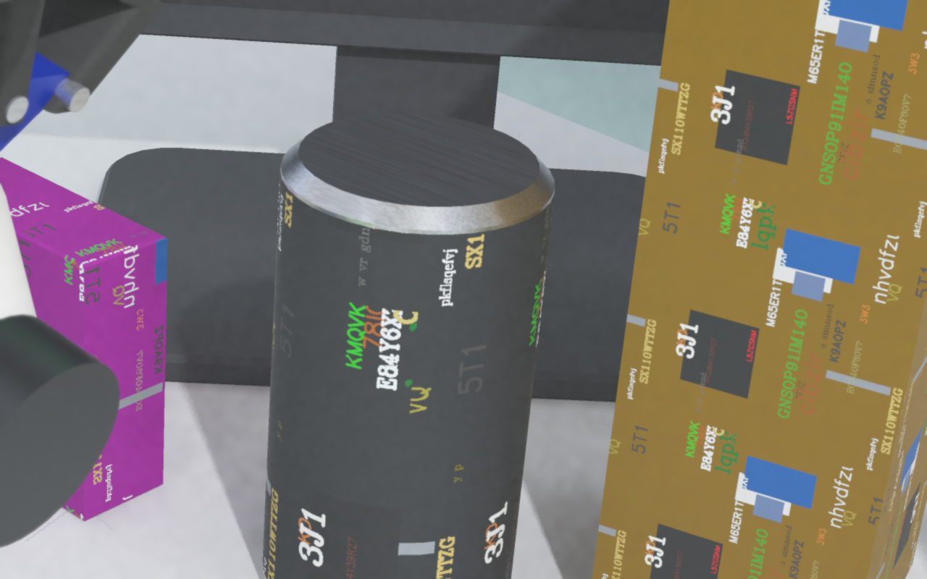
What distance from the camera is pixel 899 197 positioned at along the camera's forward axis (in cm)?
42.6

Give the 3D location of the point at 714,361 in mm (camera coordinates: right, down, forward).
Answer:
(59, 17, 461)

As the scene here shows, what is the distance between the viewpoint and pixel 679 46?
435 millimetres

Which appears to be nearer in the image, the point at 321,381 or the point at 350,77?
the point at 321,381

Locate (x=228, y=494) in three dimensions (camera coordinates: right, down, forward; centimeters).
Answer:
(-6.6, 5.8, 55.2)

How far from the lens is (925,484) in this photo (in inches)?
20.68

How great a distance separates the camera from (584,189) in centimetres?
74.6

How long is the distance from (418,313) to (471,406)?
0.099 ft

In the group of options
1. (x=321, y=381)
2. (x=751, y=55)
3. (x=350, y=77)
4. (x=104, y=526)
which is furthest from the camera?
(x=350, y=77)

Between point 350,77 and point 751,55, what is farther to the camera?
point 350,77

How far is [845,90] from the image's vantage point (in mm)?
422

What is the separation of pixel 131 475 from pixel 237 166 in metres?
0.22

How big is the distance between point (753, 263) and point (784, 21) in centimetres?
5.8

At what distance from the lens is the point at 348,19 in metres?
0.64

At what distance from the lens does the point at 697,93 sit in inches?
17.22

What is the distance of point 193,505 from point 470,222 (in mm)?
149

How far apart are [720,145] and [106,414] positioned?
203 mm

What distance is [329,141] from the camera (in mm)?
472

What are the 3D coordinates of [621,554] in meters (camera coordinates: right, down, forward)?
(0.040, 0.067, 0.493)

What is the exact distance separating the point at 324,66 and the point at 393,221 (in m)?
0.45

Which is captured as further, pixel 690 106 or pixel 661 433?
pixel 661 433

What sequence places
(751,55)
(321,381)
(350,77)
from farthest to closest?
1. (350,77)
2. (321,381)
3. (751,55)

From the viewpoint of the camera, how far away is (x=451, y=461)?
18.48 inches
